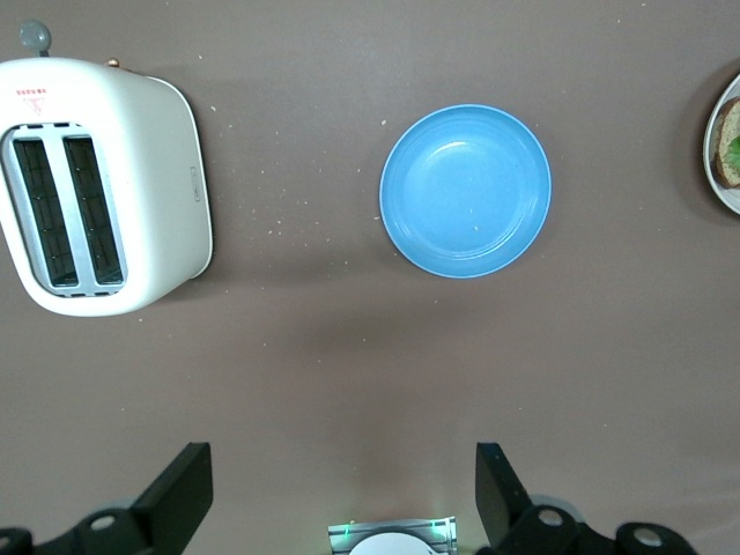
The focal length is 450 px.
Q1. Can you tell me which is farther away, the toaster at x=106, y=219 or the blue plate at x=466, y=185? Answer in JSON.
A1. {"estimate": "blue plate"}

Q2. Tell me if the blue plate at x=466, y=185 is wider than 90 mm. Answer in JSON.
A2. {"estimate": true}

Q3. Kindly provide the distance between the blue plate at x=466, y=185 and the toaster at x=106, y=219. Report lengths in millimeters. Answer in JSON.
A3. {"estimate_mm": 382}

